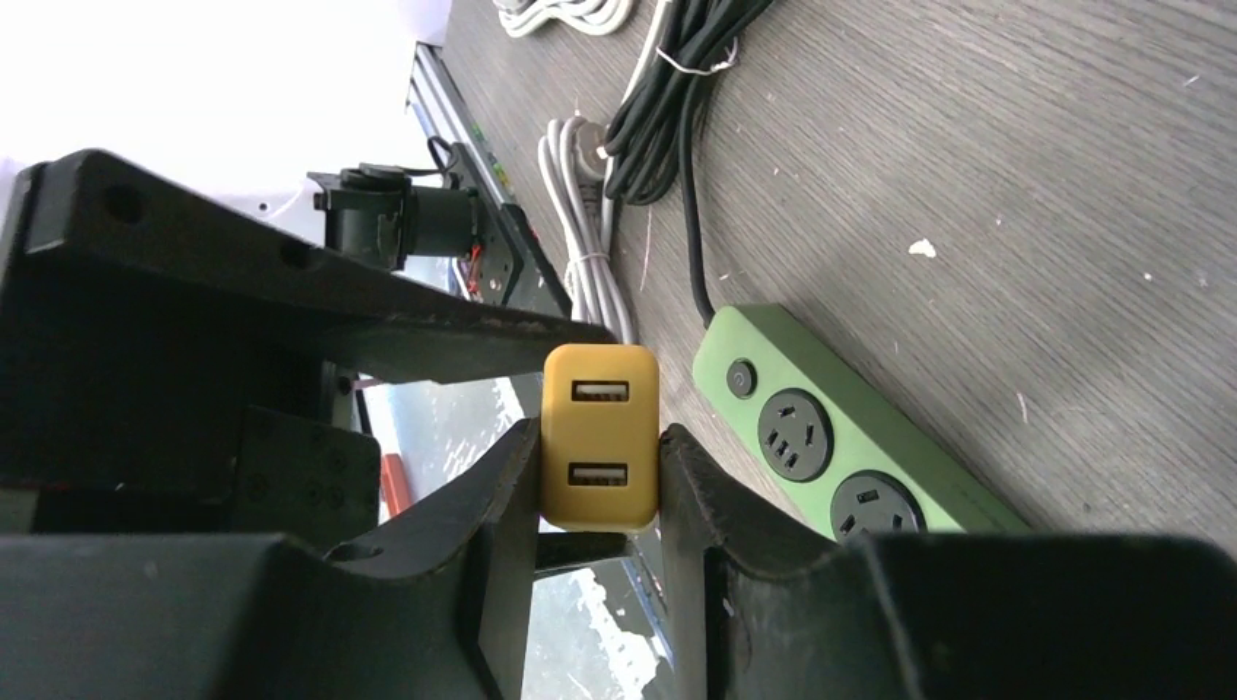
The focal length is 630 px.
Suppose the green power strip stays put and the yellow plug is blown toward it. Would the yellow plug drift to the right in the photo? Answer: Yes.
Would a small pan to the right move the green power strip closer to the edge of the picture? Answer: No.
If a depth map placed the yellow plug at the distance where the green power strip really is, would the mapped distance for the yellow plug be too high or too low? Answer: Too high.
